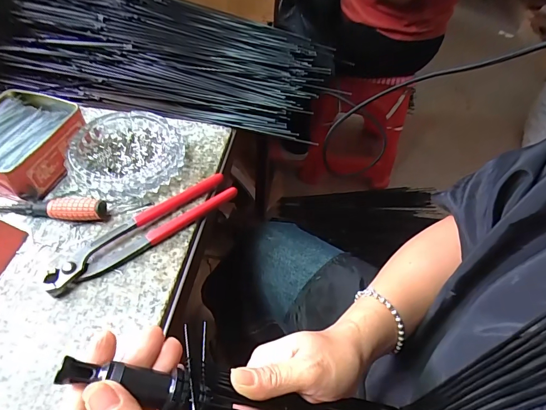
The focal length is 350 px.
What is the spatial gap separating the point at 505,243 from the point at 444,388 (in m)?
0.12

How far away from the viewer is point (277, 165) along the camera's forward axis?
4.455 ft

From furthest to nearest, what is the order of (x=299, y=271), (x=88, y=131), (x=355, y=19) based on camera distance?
(x=355, y=19) → (x=299, y=271) → (x=88, y=131)

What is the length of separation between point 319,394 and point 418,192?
1436 millimetres

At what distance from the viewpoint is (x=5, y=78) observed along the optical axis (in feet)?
1.72

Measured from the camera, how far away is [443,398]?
266mm

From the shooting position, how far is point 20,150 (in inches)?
14.99

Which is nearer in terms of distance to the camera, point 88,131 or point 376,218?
point 88,131

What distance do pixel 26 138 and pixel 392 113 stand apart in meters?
1.19

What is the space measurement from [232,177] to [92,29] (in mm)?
702

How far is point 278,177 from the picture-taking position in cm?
138.6

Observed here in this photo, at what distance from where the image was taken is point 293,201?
4.730 ft

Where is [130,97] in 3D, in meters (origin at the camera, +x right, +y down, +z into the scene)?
(-0.206, -0.154, 0.504)

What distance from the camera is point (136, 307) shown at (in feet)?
1.02

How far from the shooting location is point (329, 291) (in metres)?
0.47

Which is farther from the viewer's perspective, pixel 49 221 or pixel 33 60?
pixel 33 60

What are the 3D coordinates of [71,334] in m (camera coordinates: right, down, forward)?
(-0.169, 0.108, 0.293)

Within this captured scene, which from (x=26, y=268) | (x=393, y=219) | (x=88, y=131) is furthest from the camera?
(x=393, y=219)

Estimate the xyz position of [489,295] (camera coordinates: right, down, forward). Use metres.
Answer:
(0.150, 0.063, 0.243)

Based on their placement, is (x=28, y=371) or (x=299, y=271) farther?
(x=299, y=271)

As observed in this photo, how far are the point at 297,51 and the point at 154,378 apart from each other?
53.4cm

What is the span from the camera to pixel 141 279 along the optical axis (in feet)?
1.07

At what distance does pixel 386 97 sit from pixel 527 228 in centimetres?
107.7
